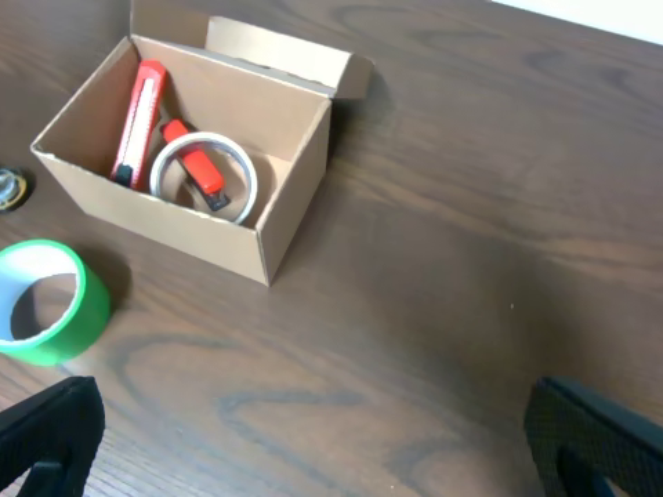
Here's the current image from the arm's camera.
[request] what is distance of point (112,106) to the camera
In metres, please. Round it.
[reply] 0.39 m
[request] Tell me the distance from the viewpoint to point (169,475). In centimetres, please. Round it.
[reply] 32 cm
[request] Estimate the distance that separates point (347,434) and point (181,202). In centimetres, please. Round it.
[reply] 25 cm
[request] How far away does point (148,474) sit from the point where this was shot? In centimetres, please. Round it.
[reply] 32 cm
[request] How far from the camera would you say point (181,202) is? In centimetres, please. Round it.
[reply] 42 cm
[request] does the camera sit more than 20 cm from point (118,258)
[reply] yes
